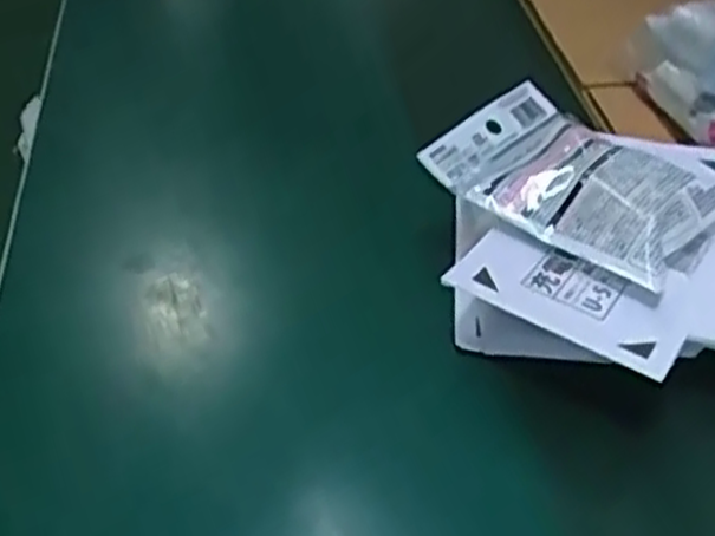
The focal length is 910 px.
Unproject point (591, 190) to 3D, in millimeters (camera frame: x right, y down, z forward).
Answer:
(111, -37, 436)

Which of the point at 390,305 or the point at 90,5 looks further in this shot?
the point at 390,305

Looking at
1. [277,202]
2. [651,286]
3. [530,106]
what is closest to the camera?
[651,286]

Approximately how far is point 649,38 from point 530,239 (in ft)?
0.699

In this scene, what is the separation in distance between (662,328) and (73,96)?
57.3 centimetres

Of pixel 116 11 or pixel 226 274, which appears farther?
pixel 226 274

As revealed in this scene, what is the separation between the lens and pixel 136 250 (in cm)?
89.2

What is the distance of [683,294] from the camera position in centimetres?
42.4

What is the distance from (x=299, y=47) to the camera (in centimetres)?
80.2

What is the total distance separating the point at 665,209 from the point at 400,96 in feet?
1.493

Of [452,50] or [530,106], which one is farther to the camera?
[452,50]

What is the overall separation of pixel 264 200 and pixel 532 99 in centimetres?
45.7

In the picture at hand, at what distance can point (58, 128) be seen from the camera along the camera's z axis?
773mm

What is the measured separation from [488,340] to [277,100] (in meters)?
0.460

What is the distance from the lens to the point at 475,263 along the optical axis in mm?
431

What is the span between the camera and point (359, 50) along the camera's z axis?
81.1cm

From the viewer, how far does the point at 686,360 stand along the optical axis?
0.449 m

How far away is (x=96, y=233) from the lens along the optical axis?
83.0 cm

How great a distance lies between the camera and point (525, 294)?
0.415 metres

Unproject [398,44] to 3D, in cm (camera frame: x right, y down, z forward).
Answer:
(3.7, -20.0, 81.6)

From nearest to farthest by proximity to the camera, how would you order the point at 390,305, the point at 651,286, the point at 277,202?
the point at 651,286
the point at 277,202
the point at 390,305

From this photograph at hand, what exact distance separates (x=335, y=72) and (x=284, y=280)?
24.2cm

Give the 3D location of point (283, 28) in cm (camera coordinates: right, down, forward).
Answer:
(-6.4, -20.7, 78.6)
